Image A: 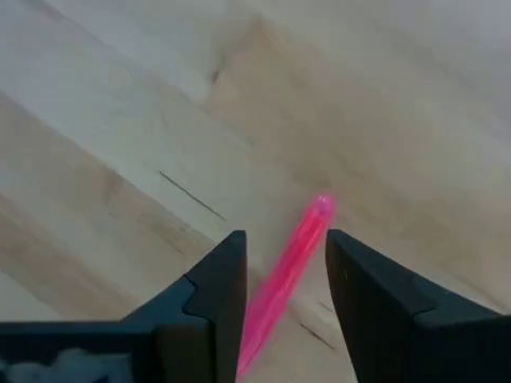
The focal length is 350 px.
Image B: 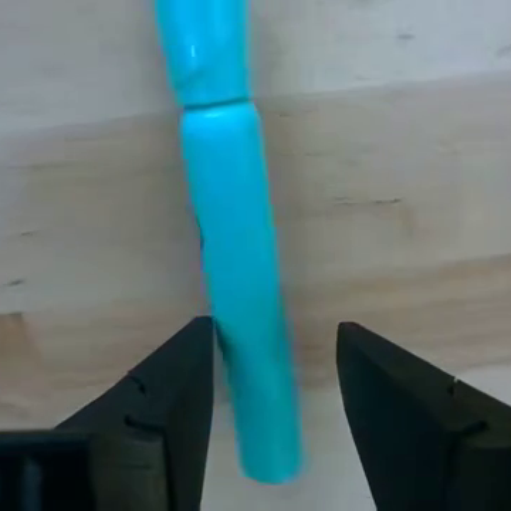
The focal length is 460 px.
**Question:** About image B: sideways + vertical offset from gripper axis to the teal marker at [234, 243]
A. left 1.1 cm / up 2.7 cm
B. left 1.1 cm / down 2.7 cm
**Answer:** A

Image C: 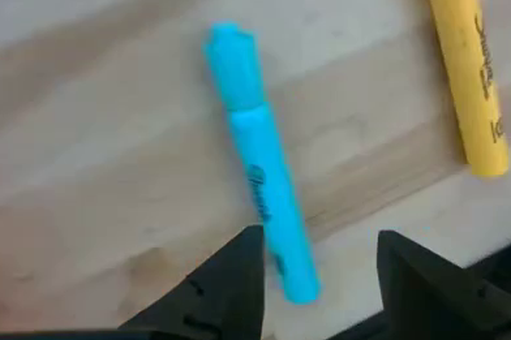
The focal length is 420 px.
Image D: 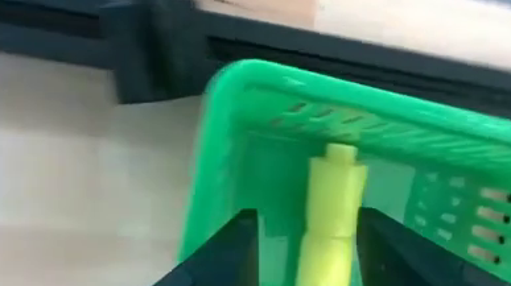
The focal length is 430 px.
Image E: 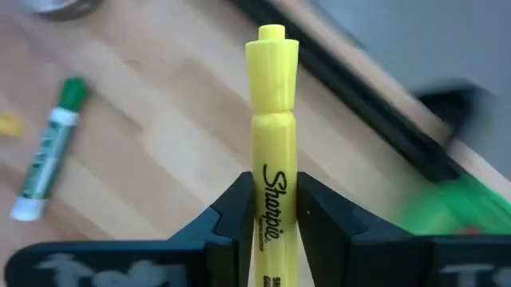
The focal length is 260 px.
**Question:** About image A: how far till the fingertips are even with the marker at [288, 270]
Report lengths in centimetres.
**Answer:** 2.8 cm

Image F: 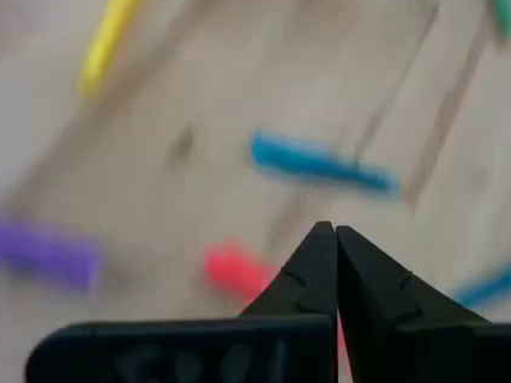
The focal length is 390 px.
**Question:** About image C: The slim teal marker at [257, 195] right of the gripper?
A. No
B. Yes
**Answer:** A

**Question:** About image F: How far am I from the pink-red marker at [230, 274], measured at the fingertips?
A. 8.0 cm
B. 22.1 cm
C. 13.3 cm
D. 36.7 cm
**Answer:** A

